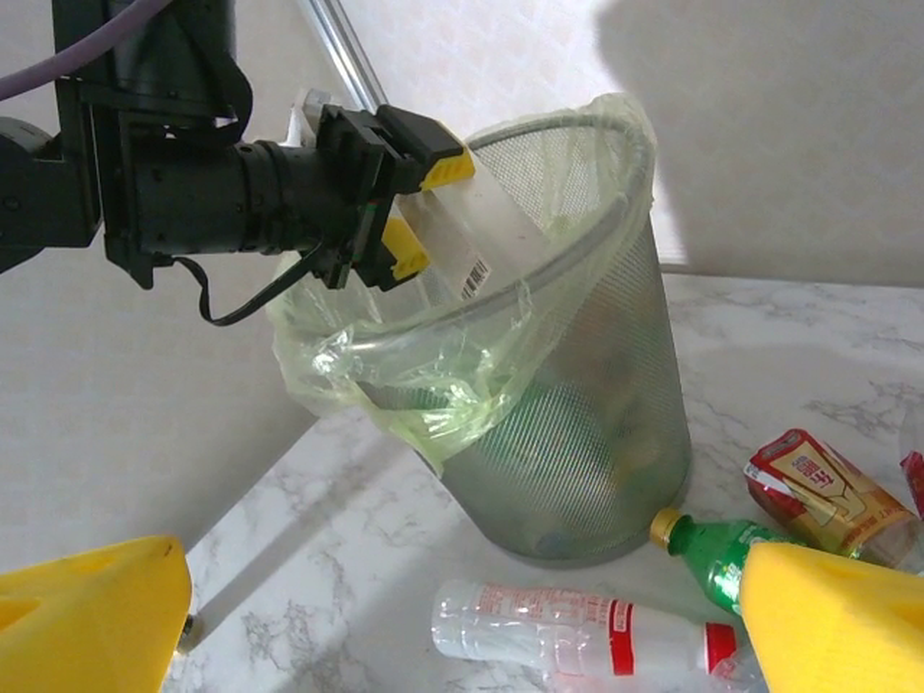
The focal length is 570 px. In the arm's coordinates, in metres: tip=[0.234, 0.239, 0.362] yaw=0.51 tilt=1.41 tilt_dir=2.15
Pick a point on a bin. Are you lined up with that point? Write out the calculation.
Bin: pixel (614, 435)
Going straight down, the gripper lands: below the image
Gap right in the image ≈ 0.019 m
Gap up in the image ≈ 0.214 m
Image right, in the arm's axes = (cos(yaw), sin(yaw)) = (cos(0.51), sin(0.51)) = (0.873, 0.488)
Image up, in the arm's axes = (-sin(yaw), cos(yaw)) = (-0.488, 0.873)
Move = gap right × image right + gap up × image up = 0.019 × (0.873, 0.488) + 0.214 × (-0.488, 0.873) = (-0.088, 0.196) m
Target = tip + move = (0.234, 0.239) + (-0.088, 0.196) = (0.146, 0.435) m
Length of the move = √((-0.088)² + 0.196²) = 0.215 m
Lined up (within 0.02 m)? 0.215 ≥ 0.02, so no
